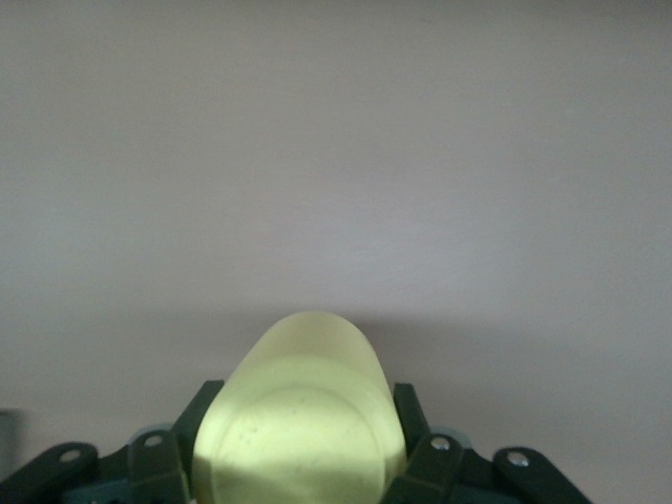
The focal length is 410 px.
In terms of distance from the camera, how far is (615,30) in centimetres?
30.1

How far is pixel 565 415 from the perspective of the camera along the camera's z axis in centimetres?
28.1

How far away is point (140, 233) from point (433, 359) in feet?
0.806

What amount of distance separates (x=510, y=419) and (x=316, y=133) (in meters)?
0.253

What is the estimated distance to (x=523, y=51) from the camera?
306 mm

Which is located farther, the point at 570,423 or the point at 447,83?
the point at 447,83

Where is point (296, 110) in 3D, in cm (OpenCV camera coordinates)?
(-3.3, -11.2, 31.9)

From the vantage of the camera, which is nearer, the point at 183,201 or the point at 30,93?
the point at 183,201

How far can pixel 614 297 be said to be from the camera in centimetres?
28.5

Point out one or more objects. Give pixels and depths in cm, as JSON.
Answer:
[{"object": "cup", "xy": [299, 420], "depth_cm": 11.2}]

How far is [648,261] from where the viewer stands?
0.285 meters

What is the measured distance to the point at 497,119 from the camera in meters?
0.304

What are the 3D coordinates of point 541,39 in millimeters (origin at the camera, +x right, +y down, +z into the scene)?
(154, -163, 306)

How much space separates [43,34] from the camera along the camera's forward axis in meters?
0.345

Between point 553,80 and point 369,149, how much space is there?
0.148 m

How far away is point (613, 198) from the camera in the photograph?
0.291 metres

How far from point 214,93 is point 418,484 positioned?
1.048 feet

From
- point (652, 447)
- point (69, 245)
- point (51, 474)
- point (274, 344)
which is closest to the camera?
point (51, 474)
